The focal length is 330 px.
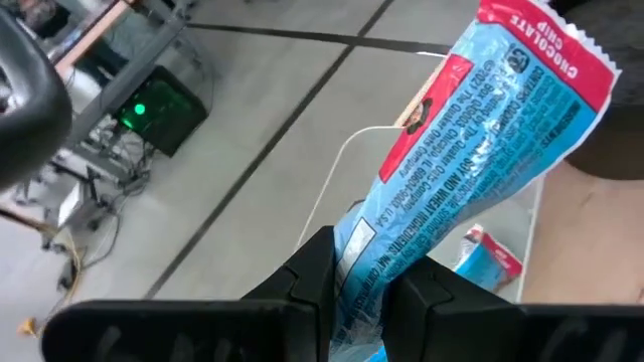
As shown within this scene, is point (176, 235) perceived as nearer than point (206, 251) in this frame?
No

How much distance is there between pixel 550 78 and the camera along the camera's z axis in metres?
0.061

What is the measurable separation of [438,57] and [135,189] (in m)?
2.386

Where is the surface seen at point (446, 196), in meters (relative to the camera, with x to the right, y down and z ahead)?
(0.025, 0.003, 0.067)

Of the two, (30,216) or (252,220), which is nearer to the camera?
(252,220)

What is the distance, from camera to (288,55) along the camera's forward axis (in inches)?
95.94

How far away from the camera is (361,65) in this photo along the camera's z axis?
1915mm

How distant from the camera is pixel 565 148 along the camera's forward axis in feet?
0.214

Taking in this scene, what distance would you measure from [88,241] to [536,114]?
3.143 meters

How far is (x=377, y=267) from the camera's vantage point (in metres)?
0.075

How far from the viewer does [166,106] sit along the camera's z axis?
241.3 cm

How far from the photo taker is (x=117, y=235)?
236.3cm

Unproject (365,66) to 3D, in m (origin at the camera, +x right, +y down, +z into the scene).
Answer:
(0.241, -0.682, 1.892)

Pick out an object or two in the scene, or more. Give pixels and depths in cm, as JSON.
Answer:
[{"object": "blue bar", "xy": [473, 172], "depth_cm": 6.5}]

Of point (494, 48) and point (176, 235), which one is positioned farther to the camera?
point (176, 235)

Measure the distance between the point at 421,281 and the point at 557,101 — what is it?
4.4 centimetres

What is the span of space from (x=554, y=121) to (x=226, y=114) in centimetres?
256.3

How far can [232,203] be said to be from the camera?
187.6 cm
